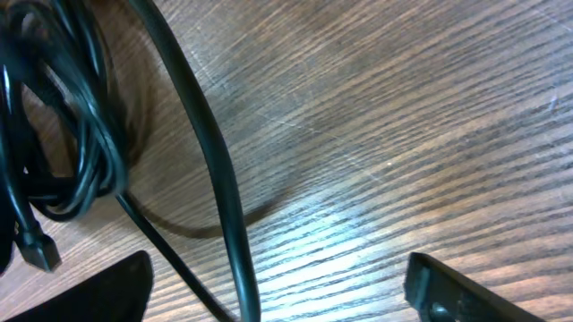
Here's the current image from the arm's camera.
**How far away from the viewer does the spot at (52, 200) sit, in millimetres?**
~159 millimetres.

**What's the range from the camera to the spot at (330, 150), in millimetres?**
~110 millimetres.

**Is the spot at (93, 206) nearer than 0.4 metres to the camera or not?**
Yes.

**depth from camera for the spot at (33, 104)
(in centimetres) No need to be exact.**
~16 centimetres.

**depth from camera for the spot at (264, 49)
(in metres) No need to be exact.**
~0.10 metres.

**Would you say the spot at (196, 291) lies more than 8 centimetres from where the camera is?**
Yes.

